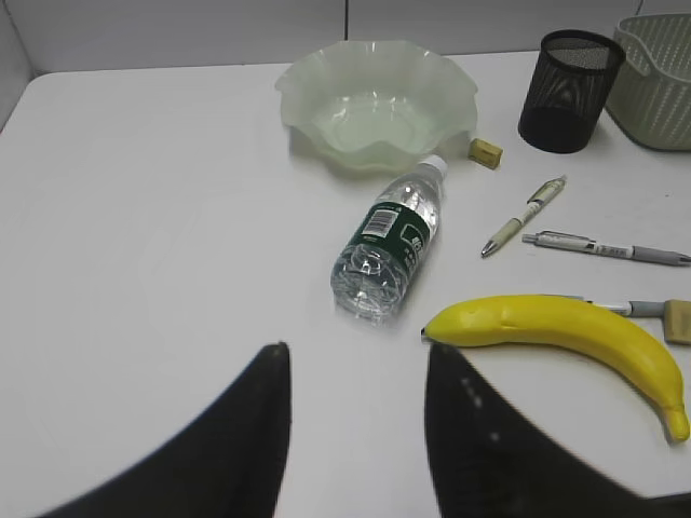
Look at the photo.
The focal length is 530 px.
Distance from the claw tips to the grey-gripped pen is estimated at four hundred twenty-five millimetres.
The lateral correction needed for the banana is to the right.
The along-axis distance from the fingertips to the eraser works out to two hundred sixty-three millimetres.
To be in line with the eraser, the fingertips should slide two hundred fifty-two millimetres right.
